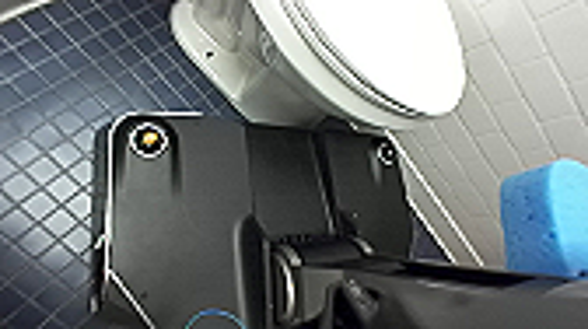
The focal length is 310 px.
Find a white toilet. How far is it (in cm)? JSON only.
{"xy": [355, 61], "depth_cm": 49.8}
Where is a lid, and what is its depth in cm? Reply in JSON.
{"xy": [383, 40], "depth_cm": 53.8}
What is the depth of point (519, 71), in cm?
70.0
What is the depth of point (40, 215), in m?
0.645
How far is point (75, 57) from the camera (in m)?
0.727
